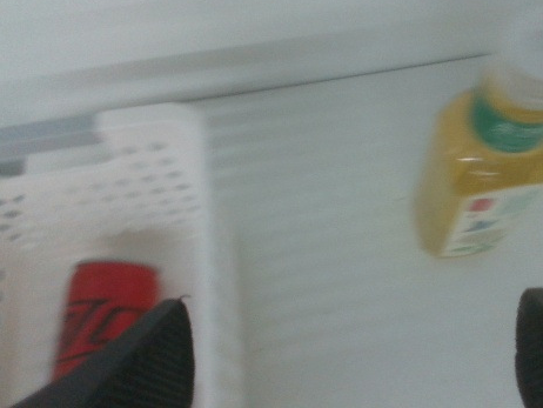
Input: Suppose a toy car drives from the yellow tea bottle @ (x=496, y=161) straight to the photo's left side. Does it have to cross the middle of the photo?
Output: Yes
Input: Pick the item nearer the photo's left edge: the red can @ (x=102, y=320) or the yellow tea bottle @ (x=496, y=161)?
Output: The red can
Input: Reading the photo as a north-up map, which of the red can @ (x=102, y=320) or the yellow tea bottle @ (x=496, y=161) would you reach first when walking in from its southern edge?
Output: The red can
